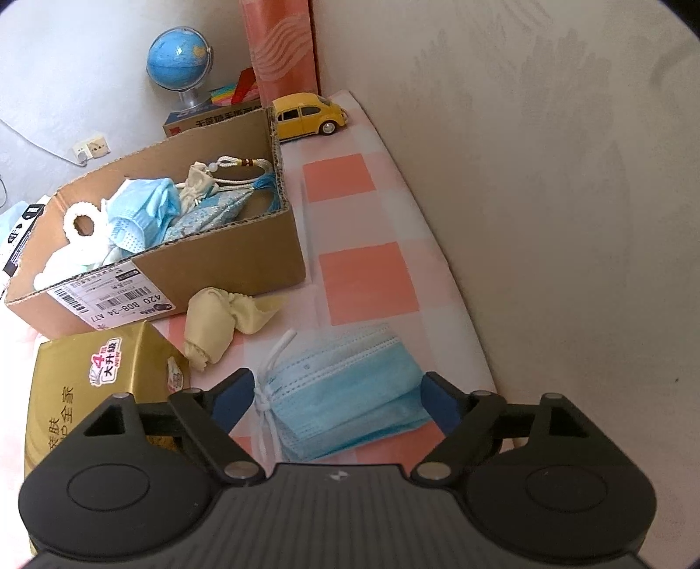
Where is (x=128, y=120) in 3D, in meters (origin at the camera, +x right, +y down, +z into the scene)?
(-0.813, -0.691, 0.919)

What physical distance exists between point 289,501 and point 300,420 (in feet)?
0.27

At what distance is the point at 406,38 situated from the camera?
179mm

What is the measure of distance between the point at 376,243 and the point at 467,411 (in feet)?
0.52

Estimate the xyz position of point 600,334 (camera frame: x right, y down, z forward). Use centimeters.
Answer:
(9.4, 1.2, 8.9)

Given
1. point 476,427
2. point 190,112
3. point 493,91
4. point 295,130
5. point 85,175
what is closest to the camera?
point 476,427

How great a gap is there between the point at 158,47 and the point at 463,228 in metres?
1.02

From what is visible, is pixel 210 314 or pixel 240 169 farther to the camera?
pixel 240 169

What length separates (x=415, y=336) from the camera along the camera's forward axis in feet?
0.63

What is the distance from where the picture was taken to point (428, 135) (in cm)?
20.2

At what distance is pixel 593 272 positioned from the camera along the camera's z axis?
9.0 centimetres

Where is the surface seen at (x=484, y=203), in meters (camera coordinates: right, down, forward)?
(0.077, -0.052, 0.157)

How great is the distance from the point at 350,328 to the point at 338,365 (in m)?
0.06

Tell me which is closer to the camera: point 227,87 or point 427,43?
point 427,43

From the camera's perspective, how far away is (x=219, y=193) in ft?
0.72

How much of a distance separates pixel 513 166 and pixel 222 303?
171 mm

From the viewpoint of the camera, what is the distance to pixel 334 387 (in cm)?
13.2

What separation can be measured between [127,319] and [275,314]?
0.11m

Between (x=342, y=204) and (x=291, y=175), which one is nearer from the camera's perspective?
(x=342, y=204)

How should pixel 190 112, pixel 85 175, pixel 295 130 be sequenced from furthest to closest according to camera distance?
1. pixel 190 112
2. pixel 295 130
3. pixel 85 175

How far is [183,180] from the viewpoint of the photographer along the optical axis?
0.845 feet

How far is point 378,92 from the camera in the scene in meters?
0.28

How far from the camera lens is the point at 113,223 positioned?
150 mm
